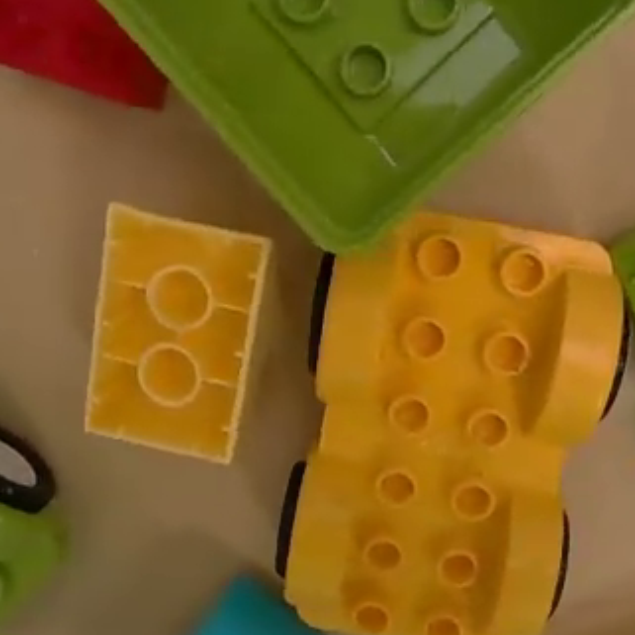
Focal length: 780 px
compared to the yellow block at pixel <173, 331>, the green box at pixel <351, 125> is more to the right in this shot.
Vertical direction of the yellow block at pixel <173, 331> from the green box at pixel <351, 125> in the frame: down
